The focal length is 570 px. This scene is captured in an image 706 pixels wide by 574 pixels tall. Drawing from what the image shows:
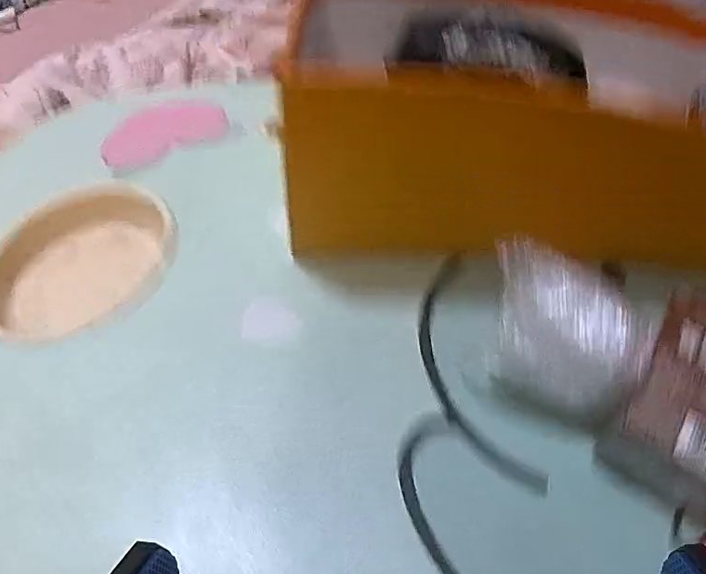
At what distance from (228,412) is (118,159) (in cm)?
14.3

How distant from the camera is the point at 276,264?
0.19 metres

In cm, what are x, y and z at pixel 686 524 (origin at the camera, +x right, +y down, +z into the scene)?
(8.7, 6.0, 12.2)

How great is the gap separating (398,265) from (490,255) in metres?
0.03

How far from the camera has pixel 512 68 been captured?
0.562 feet

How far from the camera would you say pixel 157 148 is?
237 mm

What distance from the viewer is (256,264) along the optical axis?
0.610 ft

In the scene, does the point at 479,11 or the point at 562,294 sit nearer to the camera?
the point at 562,294

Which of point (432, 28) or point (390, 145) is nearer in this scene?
point (390, 145)

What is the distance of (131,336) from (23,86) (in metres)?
0.28

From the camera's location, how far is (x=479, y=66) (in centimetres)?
17.5

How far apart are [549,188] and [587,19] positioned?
0.433 feet

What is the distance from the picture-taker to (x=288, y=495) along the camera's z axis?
0.431ft

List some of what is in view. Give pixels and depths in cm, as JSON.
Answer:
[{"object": "orange box", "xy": [569, 180], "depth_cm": 15.8}]

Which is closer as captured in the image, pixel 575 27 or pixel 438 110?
pixel 438 110

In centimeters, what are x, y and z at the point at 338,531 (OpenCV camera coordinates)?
(-0.4, 5.7, 12.5)

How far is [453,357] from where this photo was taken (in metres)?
0.16

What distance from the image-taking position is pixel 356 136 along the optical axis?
149mm
